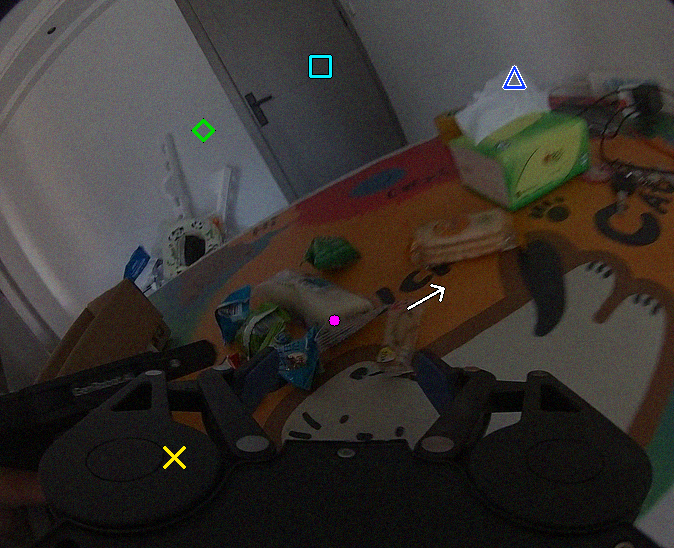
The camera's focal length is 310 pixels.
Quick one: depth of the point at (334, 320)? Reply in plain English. In camera coordinates, the point at (334, 320) has a depth of 0.220 m.
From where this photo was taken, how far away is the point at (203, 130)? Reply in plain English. Seen from the camera, the point at (203, 130) lies at a depth of 1.636 m.
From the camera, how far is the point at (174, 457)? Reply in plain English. Looking through the camera, the point at (174, 457) is about 0.047 m away.
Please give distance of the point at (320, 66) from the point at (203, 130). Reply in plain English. Measured in 3D, the distance from the point at (320, 66) to the point at (203, 130) is 0.812 m.
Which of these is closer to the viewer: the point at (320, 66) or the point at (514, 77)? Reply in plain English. The point at (320, 66) and the point at (514, 77) differ in depth, and the closer of them is the point at (514, 77).
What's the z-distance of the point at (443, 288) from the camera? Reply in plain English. The camera depth at the point at (443, 288) is 0.234 m.
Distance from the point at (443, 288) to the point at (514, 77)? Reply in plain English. The distance from the point at (514, 77) to the point at (443, 288) is 0.249 m.
